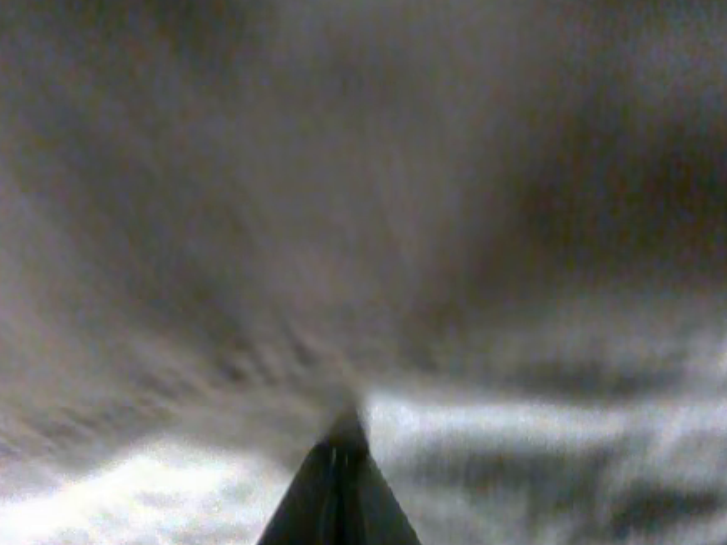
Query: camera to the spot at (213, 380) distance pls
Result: around 9.3 centimetres
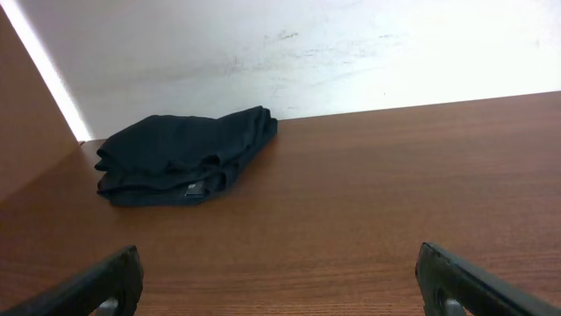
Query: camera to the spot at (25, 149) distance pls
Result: around 56.0 centimetres
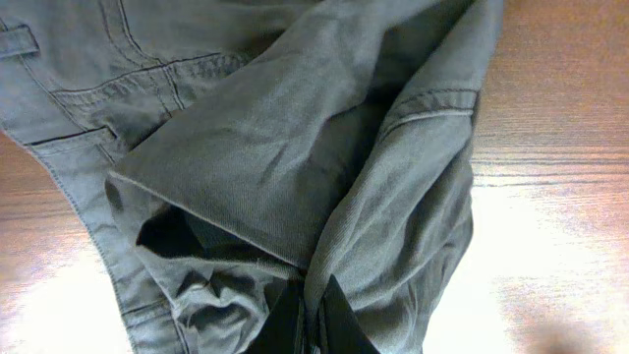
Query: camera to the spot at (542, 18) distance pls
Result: around 24.9 centimetres
